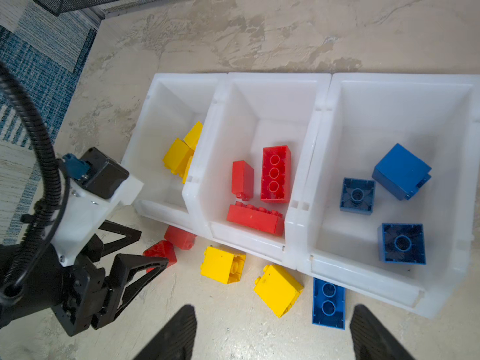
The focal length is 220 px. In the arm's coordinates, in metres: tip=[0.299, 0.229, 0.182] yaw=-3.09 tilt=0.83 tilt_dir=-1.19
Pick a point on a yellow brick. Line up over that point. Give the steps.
Yellow brick: pixel (278, 289)
Going straight down, the gripper lands at: (322, 292)
Gap right in the picture ≈ -0.044 m
Gap up in the picture ≈ 0.002 m
Picture right, in the arm's axes = (cos(yaw), sin(yaw)) = (cos(-3.09), sin(-3.09)) = (-0.999, -0.052)
Picture up, in the arm's axes = (-sin(yaw), cos(yaw)) = (0.052, -0.999)
Move = gap right × picture right + gap up × picture up = -0.044 × (-0.999, -0.052) + 0.002 × (0.052, -0.999) = (0.044, 0.000) m
Target = tip + move = (0.299, 0.229) + (0.044, 0.000) = (0.343, 0.229) m
Length of the move = √(0.044² + 0.000²) = 0.044 m
Lined up already (within 0.02 m)? 0.044 ≥ 0.02, so no
